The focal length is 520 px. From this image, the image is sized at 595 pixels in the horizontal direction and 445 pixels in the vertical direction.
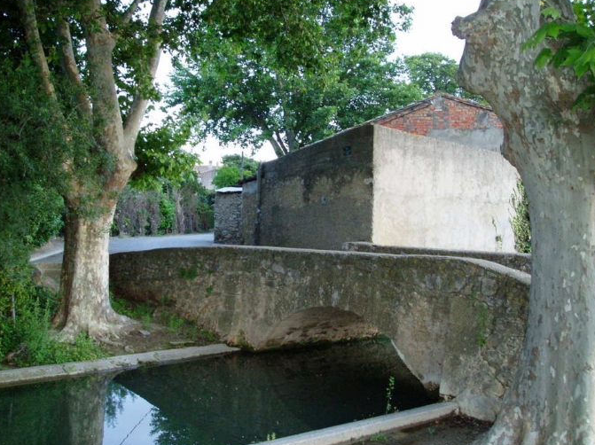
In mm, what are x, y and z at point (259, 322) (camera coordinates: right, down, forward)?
(-624, 1632, 8554)

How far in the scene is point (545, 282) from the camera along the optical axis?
329cm

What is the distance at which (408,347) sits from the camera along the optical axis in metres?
5.78

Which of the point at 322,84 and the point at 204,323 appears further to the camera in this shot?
the point at 322,84

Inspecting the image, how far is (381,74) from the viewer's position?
24.9 metres

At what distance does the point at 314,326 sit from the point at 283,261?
1.58 metres

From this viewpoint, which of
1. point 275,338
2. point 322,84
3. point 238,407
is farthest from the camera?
point 322,84

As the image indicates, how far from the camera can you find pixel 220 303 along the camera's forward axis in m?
9.25

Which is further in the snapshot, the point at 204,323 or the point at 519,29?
the point at 204,323

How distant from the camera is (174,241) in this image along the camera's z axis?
72.4ft

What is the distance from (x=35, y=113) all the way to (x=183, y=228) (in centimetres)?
2584

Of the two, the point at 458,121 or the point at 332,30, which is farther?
the point at 458,121

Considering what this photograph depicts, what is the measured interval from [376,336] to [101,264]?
516 cm

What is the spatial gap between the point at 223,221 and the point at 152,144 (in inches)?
484

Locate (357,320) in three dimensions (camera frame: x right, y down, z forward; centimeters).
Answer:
(108, 176, 936)

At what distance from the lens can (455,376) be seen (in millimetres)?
5159

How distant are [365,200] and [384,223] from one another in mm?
591

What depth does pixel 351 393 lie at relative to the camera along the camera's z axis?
23.6 feet

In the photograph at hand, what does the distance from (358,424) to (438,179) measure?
7.90 m

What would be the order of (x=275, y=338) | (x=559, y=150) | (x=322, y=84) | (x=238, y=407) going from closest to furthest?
(x=559, y=150), (x=238, y=407), (x=275, y=338), (x=322, y=84)

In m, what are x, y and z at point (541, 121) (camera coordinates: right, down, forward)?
(1.51, -0.62, 3.26)

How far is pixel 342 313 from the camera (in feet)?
28.4

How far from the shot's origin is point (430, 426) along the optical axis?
470 centimetres
